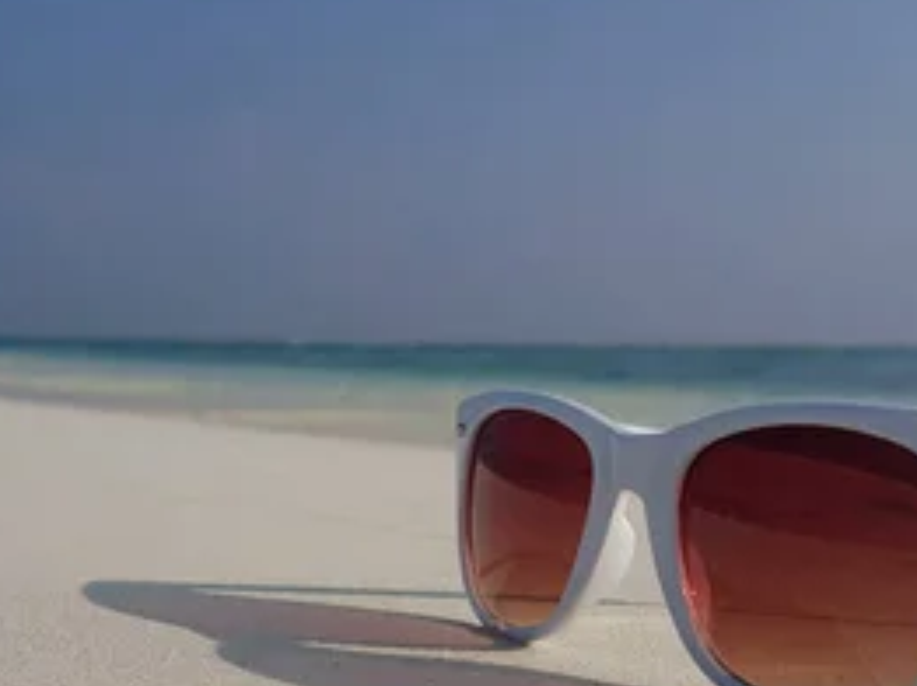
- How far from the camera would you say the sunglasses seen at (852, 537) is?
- 34.9 cm
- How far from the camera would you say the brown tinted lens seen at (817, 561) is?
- 35.5 cm
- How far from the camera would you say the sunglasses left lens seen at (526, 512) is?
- 43.0 cm
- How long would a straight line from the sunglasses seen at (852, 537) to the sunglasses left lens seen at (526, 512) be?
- 9.5 cm
